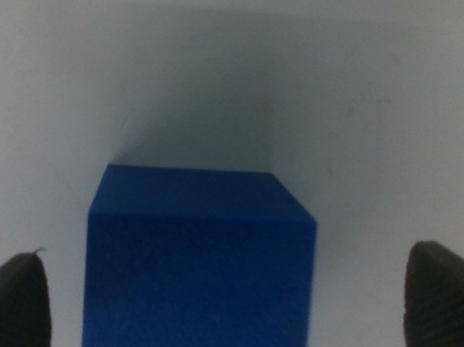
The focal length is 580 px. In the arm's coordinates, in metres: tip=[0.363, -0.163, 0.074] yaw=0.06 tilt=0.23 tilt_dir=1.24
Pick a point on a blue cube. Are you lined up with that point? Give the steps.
Blue cube: pixel (200, 235)
Where the gripper would land: (230, 276)
Gap right in the picture: about -0.006 m
Gap up in the picture: about 0.009 m
Picture right, in the arm's axes = (cos(yaw), sin(yaw)) = (cos(0.06), sin(0.06)) = (0.998, 0.060)
Picture up, in the arm's axes = (-sin(yaw), cos(yaw)) = (-0.060, 0.998)
Move = gap right * picture right + gap up * picture up = -0.006 * (0.998, 0.060) + 0.009 * (-0.060, 0.998) = (-0.007, 0.009) m
New position = tip + move = (0.363, -0.163) + (-0.007, 0.009) = (0.356, -0.154) m
Distance to move = sqrt((-0.007)^2 + 0.009^2) = 0.011 m
Lined up (within 0.02 m)? 0.011 < 0.02, so yes
